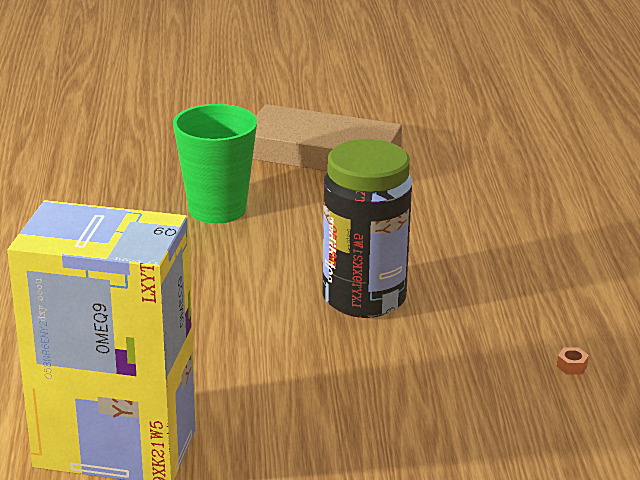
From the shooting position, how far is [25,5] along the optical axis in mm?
1623

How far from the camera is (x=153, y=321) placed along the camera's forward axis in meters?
0.84

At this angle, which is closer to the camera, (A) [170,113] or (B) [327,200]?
(B) [327,200]

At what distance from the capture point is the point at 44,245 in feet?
2.77

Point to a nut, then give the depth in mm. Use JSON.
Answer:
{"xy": [572, 361], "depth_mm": 1014}

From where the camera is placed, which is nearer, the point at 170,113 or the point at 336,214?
the point at 336,214

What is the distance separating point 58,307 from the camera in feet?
2.80

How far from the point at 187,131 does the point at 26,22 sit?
1.507ft

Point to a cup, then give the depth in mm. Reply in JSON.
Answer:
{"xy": [216, 160], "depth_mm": 1160}

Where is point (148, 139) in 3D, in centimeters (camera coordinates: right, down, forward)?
(-16.0, -9.4, 133.3)

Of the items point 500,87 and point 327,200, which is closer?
point 327,200

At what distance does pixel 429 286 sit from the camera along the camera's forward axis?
111.7 centimetres

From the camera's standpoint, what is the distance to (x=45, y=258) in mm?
837

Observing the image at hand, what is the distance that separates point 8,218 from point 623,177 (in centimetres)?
53.9

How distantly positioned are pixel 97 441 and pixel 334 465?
15.3 cm

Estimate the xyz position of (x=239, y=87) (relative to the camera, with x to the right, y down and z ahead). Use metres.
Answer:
(-0.081, -0.153, 1.436)

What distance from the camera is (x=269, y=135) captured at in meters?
1.29

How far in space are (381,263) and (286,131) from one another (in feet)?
0.93

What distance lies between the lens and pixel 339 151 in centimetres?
104.4
